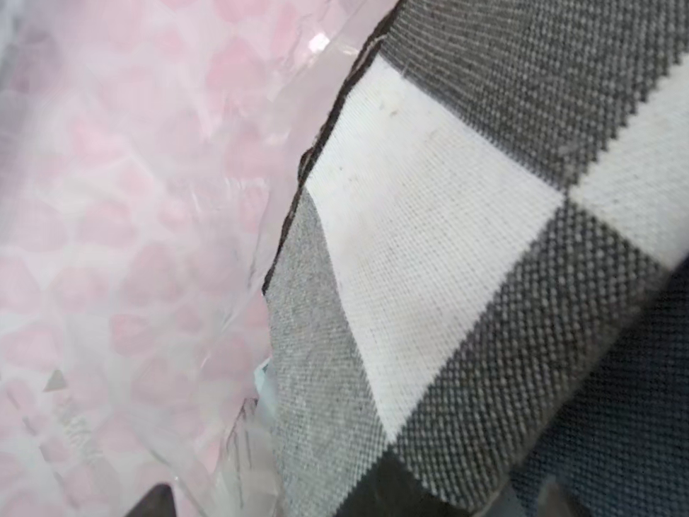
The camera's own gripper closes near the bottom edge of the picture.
Question: Under 4 centimetres from my fingertips to the blanket near column 487, row 181? Yes or no?
Answer: No

